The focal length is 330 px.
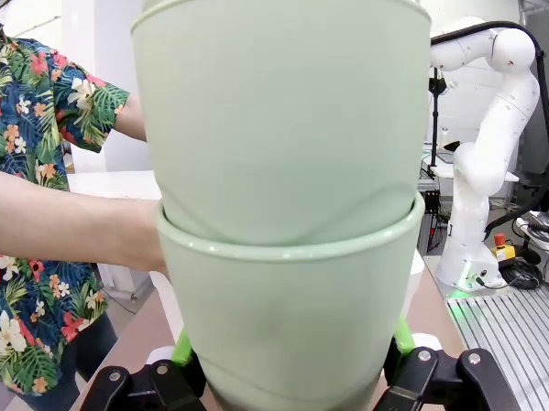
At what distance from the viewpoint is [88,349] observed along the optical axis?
0.66 m

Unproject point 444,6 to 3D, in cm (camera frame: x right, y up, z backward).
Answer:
(192.0, 225.8, -294.5)

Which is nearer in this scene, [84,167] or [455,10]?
[84,167]

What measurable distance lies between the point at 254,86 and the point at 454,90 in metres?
3.90

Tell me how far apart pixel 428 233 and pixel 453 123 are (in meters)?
1.91

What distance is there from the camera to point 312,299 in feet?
0.26

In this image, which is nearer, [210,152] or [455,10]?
[210,152]

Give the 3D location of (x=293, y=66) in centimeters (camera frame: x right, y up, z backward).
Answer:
(0.4, 2.7, -6.1)

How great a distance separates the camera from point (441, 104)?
10.592 feet

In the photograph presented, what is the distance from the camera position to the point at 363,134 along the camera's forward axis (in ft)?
0.23

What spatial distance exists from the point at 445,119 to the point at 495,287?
118.95 inches

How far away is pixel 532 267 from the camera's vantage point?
0.86m

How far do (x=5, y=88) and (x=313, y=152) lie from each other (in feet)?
2.00

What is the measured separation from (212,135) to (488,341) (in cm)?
83.9

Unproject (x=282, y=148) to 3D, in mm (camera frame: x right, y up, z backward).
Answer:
(2, 12, -68)

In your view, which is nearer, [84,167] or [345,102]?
[345,102]

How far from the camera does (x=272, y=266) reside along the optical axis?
0.07 m

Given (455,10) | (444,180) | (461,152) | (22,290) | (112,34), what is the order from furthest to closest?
1. (455,10)
2. (444,180)
3. (112,34)
4. (461,152)
5. (22,290)

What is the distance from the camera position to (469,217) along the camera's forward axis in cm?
78.1

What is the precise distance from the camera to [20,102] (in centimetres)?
44.1

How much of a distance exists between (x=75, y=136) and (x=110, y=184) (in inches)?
32.99

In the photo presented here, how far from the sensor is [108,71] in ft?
5.58

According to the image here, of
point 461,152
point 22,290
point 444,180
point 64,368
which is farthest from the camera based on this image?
point 444,180
